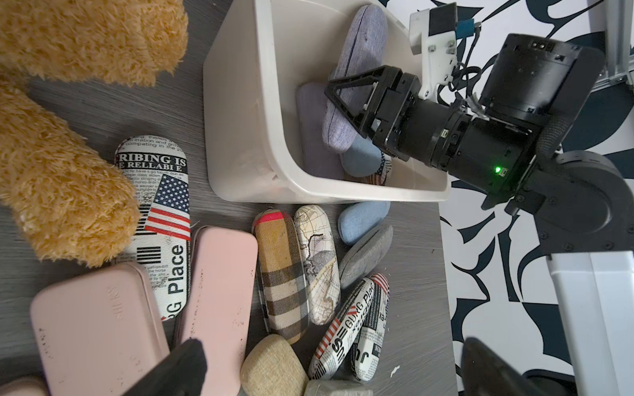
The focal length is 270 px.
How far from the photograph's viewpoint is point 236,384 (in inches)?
10.71

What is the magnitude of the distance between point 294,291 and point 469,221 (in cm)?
67.2

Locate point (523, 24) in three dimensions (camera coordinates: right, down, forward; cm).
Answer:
(40.2, -31.6, 51.0)

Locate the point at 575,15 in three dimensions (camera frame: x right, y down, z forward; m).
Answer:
(0.487, -0.323, 0.489)

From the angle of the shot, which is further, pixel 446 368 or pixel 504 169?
pixel 446 368

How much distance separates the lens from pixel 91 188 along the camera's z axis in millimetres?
194

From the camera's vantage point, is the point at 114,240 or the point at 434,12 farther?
the point at 434,12

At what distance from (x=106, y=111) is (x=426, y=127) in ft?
1.02

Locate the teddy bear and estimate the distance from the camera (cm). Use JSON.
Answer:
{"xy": [42, 173], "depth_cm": 18.0}

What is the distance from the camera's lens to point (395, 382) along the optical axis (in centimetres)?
50.1

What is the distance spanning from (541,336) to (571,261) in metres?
0.60

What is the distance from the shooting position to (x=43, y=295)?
196mm

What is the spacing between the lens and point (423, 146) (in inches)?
10.06

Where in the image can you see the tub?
(235, 119)

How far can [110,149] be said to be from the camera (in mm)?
264

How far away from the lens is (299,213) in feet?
1.21

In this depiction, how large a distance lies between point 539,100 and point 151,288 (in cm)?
34.5

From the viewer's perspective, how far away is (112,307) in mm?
205

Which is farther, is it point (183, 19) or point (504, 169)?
point (504, 169)

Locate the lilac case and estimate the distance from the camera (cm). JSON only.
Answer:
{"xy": [363, 38], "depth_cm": 30.3}
